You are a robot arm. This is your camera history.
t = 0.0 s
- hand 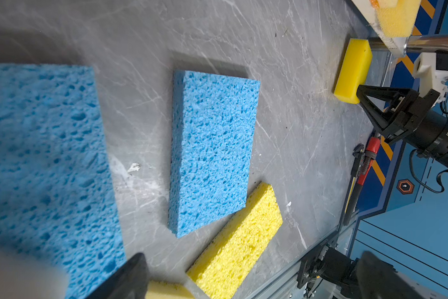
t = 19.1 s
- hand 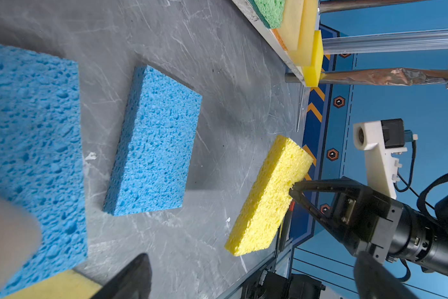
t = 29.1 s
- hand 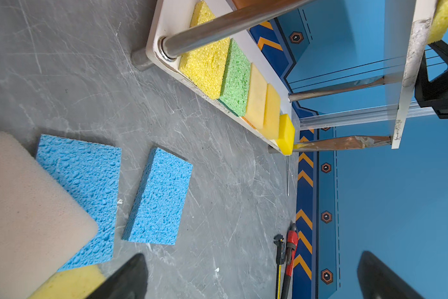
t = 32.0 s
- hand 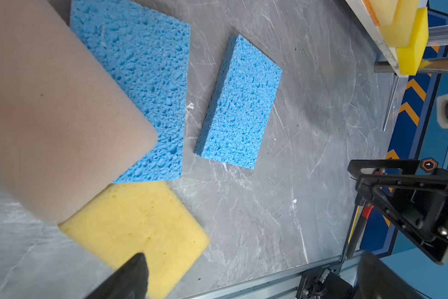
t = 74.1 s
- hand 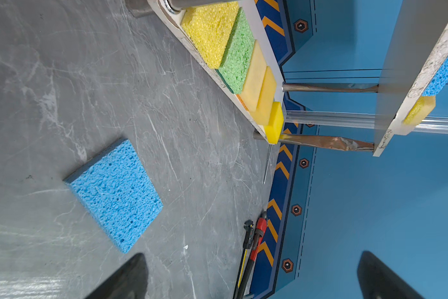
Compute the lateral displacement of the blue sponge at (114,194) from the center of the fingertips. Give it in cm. 16.5 cm left
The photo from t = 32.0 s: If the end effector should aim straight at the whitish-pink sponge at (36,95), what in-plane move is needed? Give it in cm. 10.6 cm left, then 5.9 cm up
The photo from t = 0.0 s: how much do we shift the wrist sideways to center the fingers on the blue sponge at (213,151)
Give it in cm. 3.0 cm left
